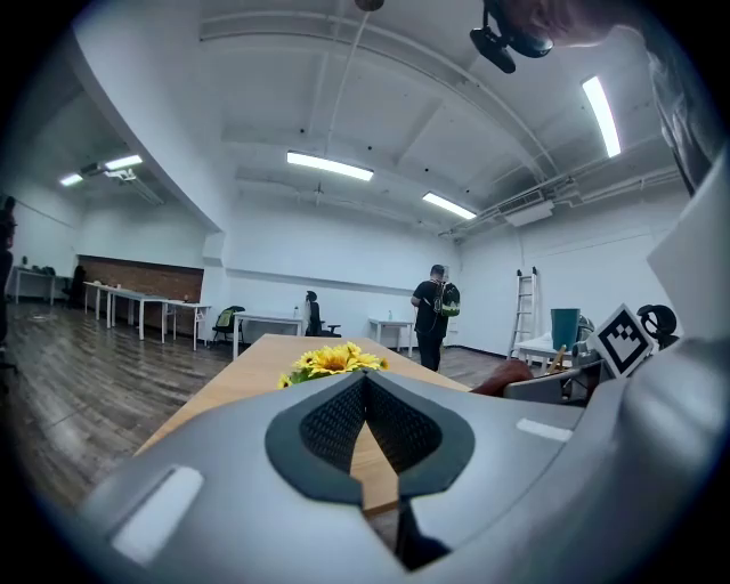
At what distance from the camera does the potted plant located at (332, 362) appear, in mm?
300
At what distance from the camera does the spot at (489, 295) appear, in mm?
3631
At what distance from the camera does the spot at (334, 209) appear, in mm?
3532
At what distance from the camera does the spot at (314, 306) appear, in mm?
2728
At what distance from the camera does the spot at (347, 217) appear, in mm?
3617
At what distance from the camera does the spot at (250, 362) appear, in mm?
570
